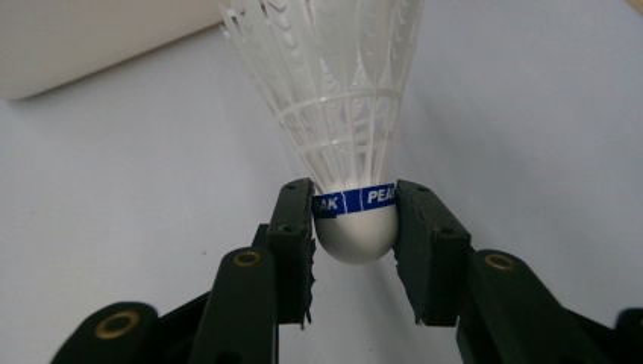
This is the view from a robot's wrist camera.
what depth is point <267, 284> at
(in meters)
0.062 meters
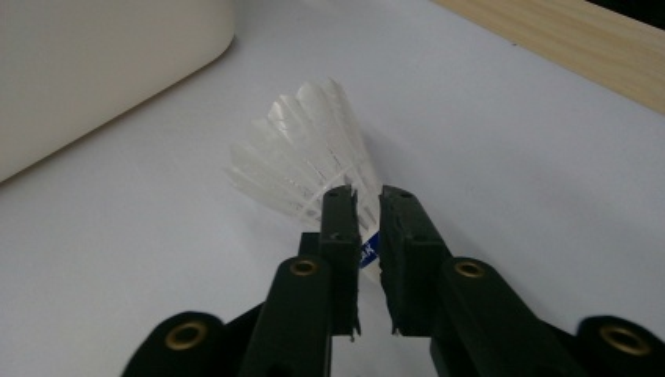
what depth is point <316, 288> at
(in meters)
0.064 meters
